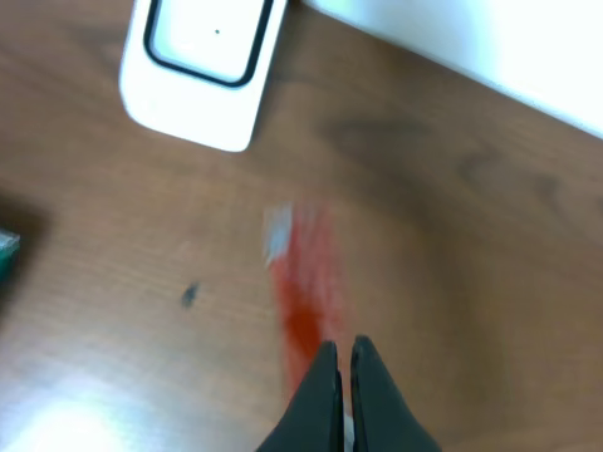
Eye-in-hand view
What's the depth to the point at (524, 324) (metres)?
About 0.368 metres.
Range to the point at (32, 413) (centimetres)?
About 29.4 centimetres.
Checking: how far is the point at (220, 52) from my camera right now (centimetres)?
About 27.1 centimetres.
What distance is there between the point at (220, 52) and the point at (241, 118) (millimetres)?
About 44 millimetres.
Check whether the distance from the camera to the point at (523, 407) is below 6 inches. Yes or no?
No.
